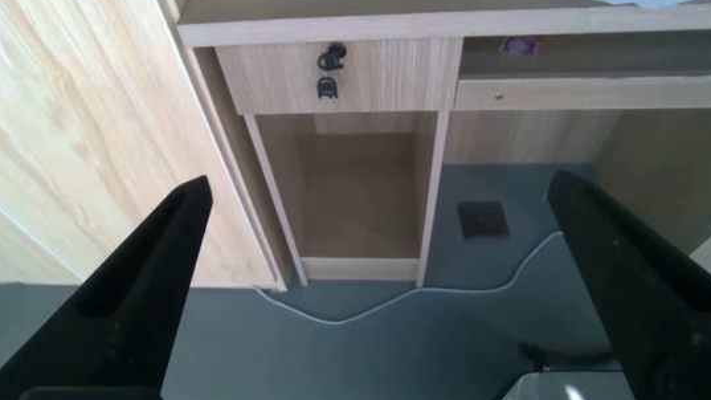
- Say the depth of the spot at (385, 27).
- 43.4 cm
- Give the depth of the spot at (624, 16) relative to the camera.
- 42.2 cm
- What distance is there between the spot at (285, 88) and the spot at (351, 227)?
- 44.2 cm
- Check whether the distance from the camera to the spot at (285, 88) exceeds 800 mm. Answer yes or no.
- no
